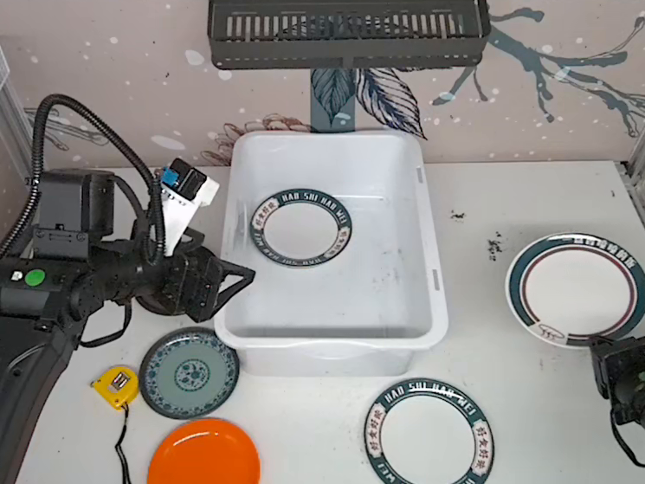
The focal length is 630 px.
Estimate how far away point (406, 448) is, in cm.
88.2
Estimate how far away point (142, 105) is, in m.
1.176
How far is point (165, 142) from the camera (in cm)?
123.9
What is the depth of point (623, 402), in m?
0.703
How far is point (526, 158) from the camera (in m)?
1.261
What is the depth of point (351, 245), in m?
1.104
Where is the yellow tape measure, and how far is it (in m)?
(121, 384), 0.928 m
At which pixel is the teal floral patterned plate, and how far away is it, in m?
(186, 374), 0.958 m
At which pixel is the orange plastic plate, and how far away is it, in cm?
(203, 475), 84.8 cm
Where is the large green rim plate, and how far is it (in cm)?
(429, 442), 89.5 cm
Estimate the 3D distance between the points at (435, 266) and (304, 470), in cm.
34.0
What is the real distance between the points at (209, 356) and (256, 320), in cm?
9.4
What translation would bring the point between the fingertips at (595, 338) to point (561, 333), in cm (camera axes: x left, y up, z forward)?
3.6, 0.2, 2.0
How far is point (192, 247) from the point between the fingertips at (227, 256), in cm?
5.0
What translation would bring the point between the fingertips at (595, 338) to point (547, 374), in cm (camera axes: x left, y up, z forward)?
1.0, -7.9, 13.6
